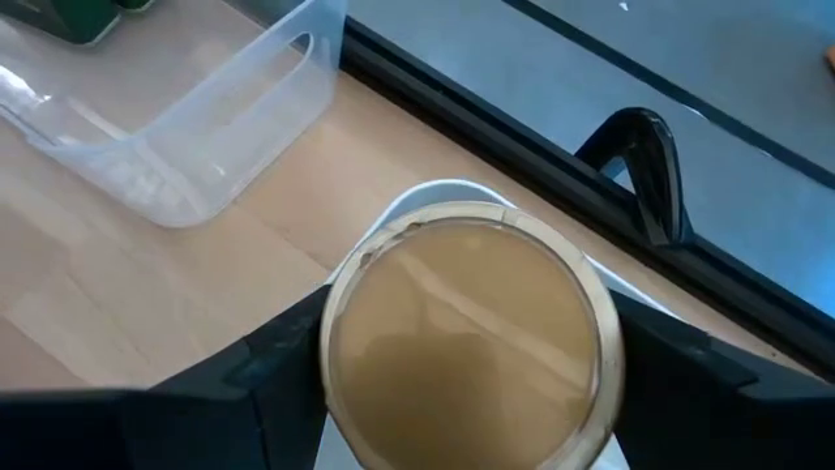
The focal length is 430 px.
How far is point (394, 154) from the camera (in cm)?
23.0
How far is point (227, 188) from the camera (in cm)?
20.8
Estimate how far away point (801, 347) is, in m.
0.201
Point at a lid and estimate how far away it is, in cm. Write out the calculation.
Position in the image: (474, 354)
Opposite edges: (321, 336), (618, 334)
Size in pixels = √((618 − 321)² + (336 − 334)²) = 297 px
Real size ≈ 5.6 cm
Distance from the camera = focal length × real size / size in pixels = 430 × 5.6 / 297 = 8.1 cm
